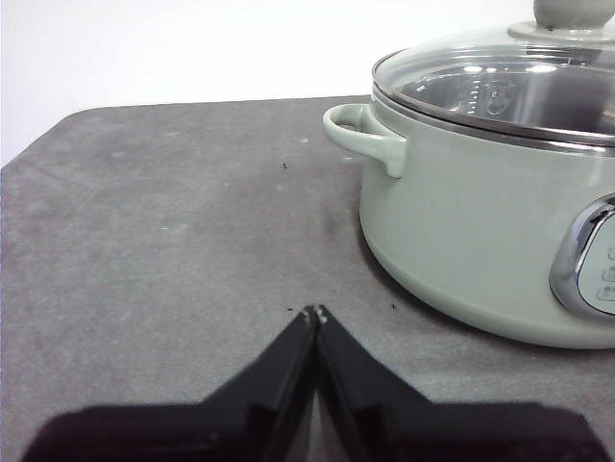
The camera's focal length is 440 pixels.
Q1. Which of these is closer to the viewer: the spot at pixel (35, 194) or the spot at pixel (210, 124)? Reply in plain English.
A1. I'd say the spot at pixel (35, 194).

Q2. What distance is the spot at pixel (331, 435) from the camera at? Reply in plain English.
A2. That's 99 millimetres.

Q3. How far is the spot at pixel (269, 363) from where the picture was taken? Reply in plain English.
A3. Somewhere near 94 millimetres.

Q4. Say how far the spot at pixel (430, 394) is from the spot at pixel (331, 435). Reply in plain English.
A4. 169 millimetres

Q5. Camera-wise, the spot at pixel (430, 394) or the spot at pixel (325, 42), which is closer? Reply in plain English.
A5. It looks like the spot at pixel (430, 394) is nearer.

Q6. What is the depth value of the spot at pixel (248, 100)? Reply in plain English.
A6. 740 millimetres from the camera.

